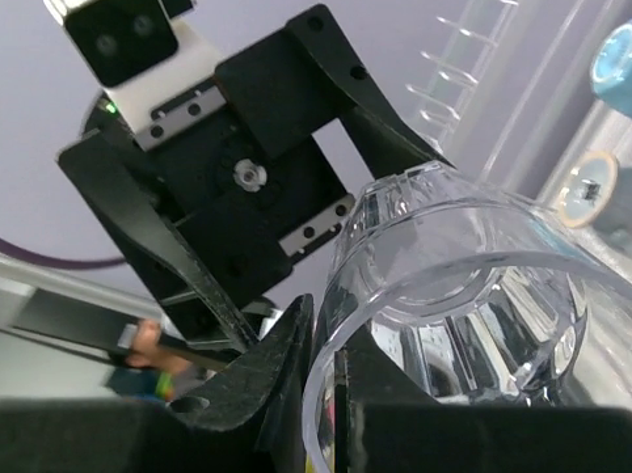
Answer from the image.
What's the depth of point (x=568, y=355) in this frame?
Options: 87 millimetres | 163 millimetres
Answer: 163 millimetres
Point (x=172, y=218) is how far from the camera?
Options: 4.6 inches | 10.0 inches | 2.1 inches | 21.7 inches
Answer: 10.0 inches
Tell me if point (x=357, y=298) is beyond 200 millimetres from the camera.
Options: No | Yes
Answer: No
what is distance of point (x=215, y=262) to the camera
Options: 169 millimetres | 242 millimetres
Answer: 242 millimetres
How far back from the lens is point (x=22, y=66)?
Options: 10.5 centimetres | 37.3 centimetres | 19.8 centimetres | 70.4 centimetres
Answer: 70.4 centimetres
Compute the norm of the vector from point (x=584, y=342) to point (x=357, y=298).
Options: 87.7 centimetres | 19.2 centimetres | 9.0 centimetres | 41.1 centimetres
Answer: 9.0 centimetres
